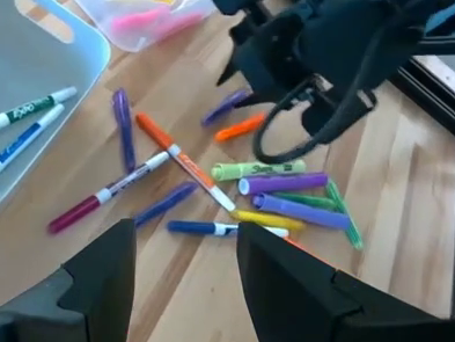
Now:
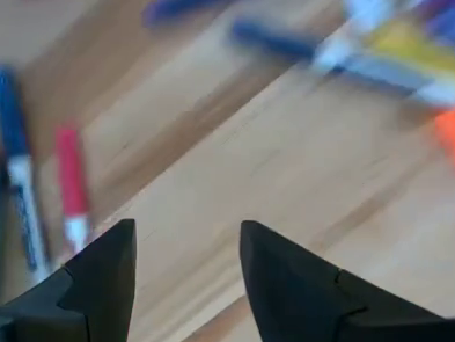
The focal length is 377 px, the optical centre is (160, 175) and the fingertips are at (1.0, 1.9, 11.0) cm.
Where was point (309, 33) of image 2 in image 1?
[205, 221]
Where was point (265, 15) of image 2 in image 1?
[181, 218]
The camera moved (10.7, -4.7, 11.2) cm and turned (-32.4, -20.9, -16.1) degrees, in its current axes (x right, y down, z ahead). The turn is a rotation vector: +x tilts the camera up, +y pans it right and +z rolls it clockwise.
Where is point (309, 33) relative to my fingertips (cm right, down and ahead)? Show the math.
Same point in image 1: (205, 221)
Lens distortion: small
With the camera's turn undone = (205, 221) rotated by (32.4, 20.9, 16.1) degrees = (388, 25)
Parallax in x = 388 - 309 = 79 px
Pixels from centre = 388 - 160 = 228 px
Depth = (focal length · move right - pixels from centre · move ahead) / parallax = (377 · 10.7 - 228 · 11.2) / 79 = (4033.9 - 2553.6) / 79 = 1480.3 / 79 = 18.7 cm
Right of the camera = (x - centre x) · depth / focal length = (309 - 160) · 18.7 / 377 = 7.4 cm
Down from the camera = (y - centre y) · depth / focal length = (33 - 175) · 18.7 / 377 = -7.0 cm
Offset = (right, down, depth) - fingertips = (7.4, -7.0, 18.7) - (1.0, 1.9, 11.0) = (6.4, -8.9, 7.7) cm
Between the fingers? no
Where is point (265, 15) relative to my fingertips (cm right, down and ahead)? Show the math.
Same point in image 1: (181, 218)
Lens distortion: small
With the camera's turn undone = (181, 218) rotated by (32.4, 20.9, 16.1) degrees = (360, 14)
Parallax in x = 360 - 265 = 95 px
Pixels from centre = 360 - 160 = 200 px
Depth = (focal length · move right - pixels from centre · move ahead) / parallax = (377 · 10.7 - 200 · 11.2) / 95 = (4033.9 - 2240) / 95 = 1793.9 / 95 = 18.9 cm
Right of the camera = (x - centre x) · depth / focal length = (265 - 160) · 18.9 / 377 = 5.3 cm
Down from the camera = (y - centre y) · depth / focal length = (15 - 175) · 18.9 / 377 = -8.0 cm
Offset = (right, down, depth) - fingertips = (5.3, -8.0, 18.9) - (1.0, 1.9, 11.0) = (4.3, -9.9, 7.9) cm
Between the fingers? no
